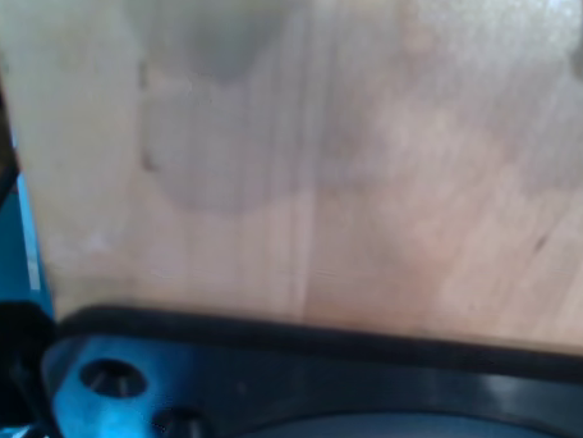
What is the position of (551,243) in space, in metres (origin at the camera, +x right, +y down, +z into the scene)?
(0.041, 0.004, 0.120)

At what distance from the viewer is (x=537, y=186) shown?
0.113 metres

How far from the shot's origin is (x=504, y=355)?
0.137 m

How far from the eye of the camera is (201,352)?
13.7 cm

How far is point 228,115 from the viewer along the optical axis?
11.0cm

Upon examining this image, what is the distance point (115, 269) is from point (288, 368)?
0.034m

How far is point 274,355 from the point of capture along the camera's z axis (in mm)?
135

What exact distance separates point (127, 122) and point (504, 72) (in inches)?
2.07

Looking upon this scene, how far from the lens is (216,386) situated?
0.467ft

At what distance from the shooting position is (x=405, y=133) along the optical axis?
10.9 cm

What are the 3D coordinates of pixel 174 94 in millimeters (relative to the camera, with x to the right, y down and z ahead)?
(-16, -17, 109)

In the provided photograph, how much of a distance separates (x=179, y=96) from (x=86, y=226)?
3.1 cm

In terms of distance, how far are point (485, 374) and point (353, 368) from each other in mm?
23

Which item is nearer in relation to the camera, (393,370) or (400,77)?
(400,77)

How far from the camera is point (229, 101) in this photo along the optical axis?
10.9 centimetres

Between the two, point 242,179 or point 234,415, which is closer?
point 242,179

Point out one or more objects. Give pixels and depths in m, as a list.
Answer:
- black mounting plate (440, 378): 0.136 m

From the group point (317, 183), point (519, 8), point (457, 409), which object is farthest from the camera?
point (457, 409)
